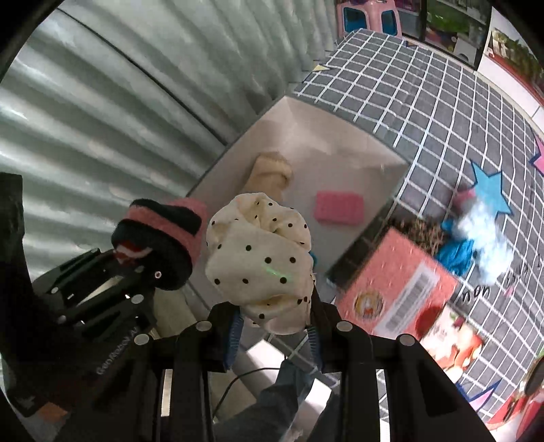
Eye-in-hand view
Q1. After rotating the photo 90 degrees counterclockwise, is the dotted cream scrunchie higher or lower than the pink rectangular foam sponge?
A1. lower

Q2. Scanning the photo from the right edge inward, does the dotted cream scrunchie show up later than the pink rectangular foam sponge?
A2. yes

Q3. Switching sharp focus from the barcode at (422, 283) to the pink rectangular foam sponge, should the focus distance move farther or nearer?
A3. farther

Q4. If the camera pans right, will the barcode drift toward the middle of the frame?
A4. yes

Q5. Taking the top-left corner as the origin, which would have the minimum y pixel coordinate, the barcode or the pink rectangular foam sponge?
A5. the pink rectangular foam sponge

